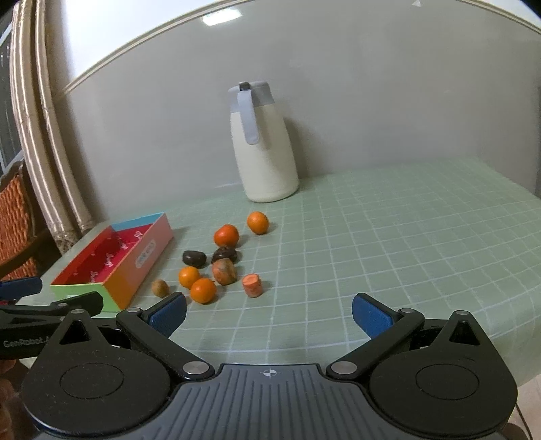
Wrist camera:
farther from camera: the brown round fruit at (159, 288) or the white insulated jug at (262, 142)?
The white insulated jug.

How wide should I open the fingers to get around the white insulated jug at (262, 142)? No need to be exact.
120 millimetres.

The mat at (405, 237) — depth? No need to be exact.
322 millimetres.

